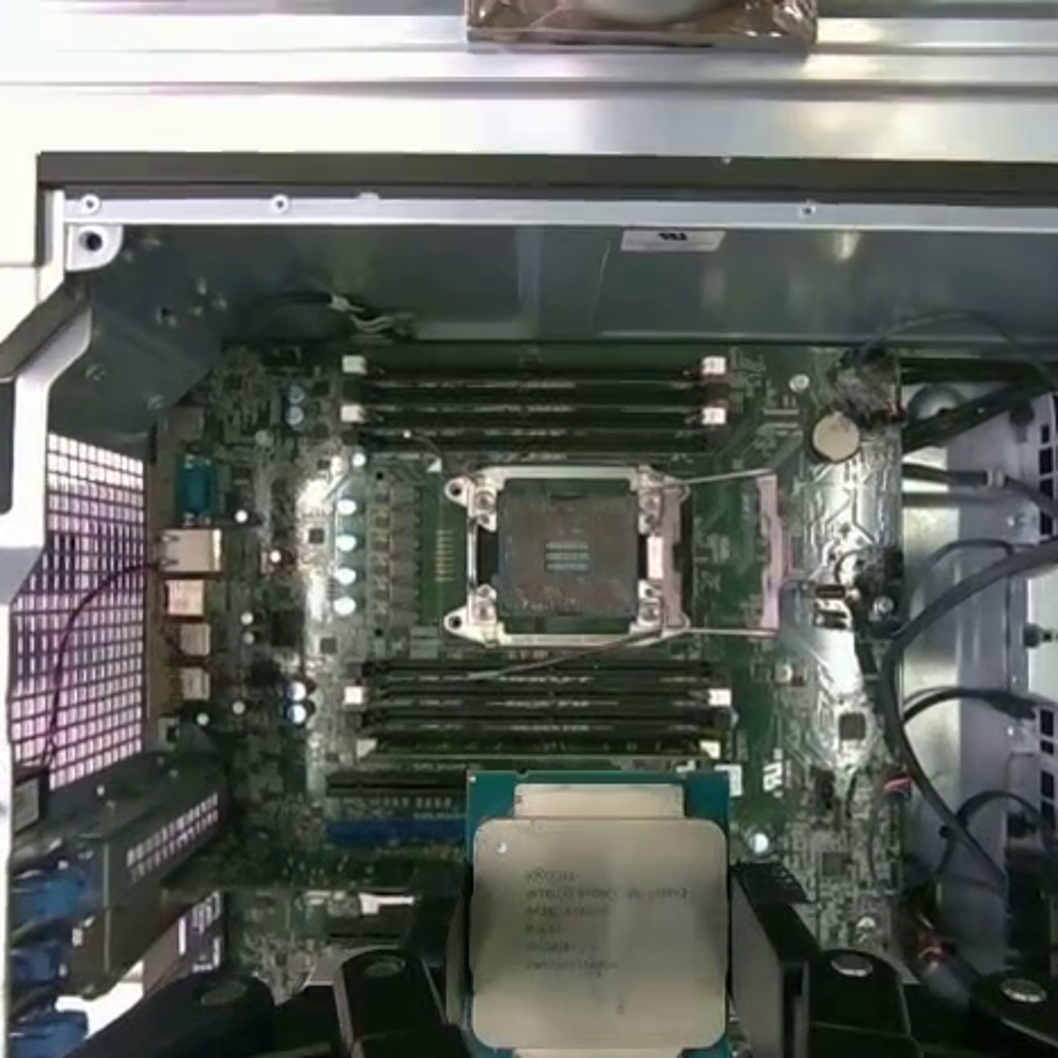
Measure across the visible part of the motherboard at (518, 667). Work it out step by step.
Physical size ≈ 29.1 cm
Edge pixels: (157, 671), (861, 664)
Size in the image = √((861 - 157)² + (671 - 664)²) = 704 px
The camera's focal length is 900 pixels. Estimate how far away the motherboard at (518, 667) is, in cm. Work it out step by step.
Distance from the camera = focal length × physical size / size in the image = 900 × 29.1 / 704 = 37.2 cm
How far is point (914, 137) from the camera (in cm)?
40.7
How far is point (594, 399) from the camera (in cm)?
38.0
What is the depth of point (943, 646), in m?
0.394
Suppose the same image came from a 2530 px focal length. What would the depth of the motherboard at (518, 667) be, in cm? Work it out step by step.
Distance from the camera = focal length × physical size / size in the image = 2530 × 29.1 / 704 = 104.6 cm
